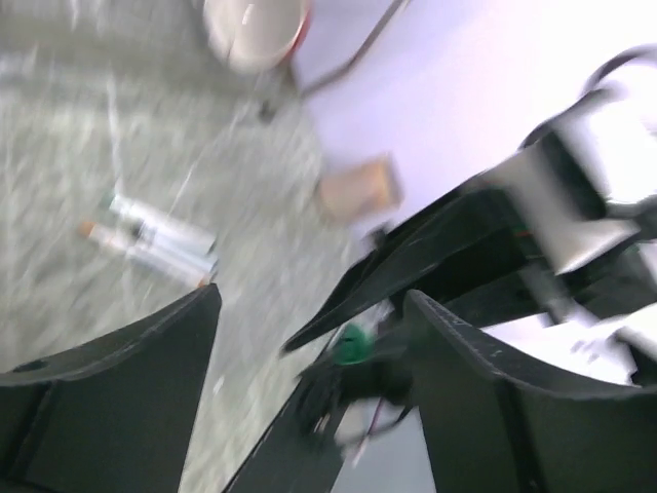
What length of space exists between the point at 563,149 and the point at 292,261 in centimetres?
40.0

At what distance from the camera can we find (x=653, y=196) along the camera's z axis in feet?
0.44

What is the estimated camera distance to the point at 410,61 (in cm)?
64.9

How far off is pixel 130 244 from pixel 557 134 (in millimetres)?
288

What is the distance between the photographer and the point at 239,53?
1.429ft

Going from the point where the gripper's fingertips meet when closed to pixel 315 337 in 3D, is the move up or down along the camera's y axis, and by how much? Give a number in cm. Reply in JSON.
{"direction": "down", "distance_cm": 2.5}

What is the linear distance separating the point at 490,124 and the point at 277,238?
39.3 cm

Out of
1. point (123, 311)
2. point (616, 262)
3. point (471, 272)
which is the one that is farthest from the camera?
point (123, 311)

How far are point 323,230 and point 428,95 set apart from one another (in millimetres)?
282

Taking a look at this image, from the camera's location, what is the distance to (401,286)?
0.634 feet

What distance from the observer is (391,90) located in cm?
67.2

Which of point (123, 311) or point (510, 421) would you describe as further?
point (123, 311)

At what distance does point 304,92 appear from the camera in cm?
51.8

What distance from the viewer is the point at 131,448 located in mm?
86

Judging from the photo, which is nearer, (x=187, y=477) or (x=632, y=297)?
(x=632, y=297)

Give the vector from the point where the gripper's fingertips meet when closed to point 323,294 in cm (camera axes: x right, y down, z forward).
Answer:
(0.1, 4.7, 43.0)

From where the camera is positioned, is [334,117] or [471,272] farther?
[334,117]

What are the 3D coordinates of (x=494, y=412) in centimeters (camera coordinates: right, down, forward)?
(2.9, 2.9, 7.0)

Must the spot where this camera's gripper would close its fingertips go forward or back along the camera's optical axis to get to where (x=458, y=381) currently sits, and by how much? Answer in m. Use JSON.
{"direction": "back", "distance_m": 0.060}

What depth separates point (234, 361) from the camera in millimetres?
381

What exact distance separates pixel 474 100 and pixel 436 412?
2.067 ft

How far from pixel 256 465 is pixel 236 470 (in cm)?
2.4

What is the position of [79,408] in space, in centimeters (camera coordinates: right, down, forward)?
(-4.2, 2.7, 6.7)

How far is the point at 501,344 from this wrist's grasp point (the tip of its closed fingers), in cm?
7.3

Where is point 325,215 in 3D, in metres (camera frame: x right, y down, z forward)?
(-0.002, -0.054, 0.645)

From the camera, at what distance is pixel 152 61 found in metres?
0.38

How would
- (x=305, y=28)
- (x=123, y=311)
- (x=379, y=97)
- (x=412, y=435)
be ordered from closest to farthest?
(x=123, y=311) < (x=305, y=28) < (x=379, y=97) < (x=412, y=435)
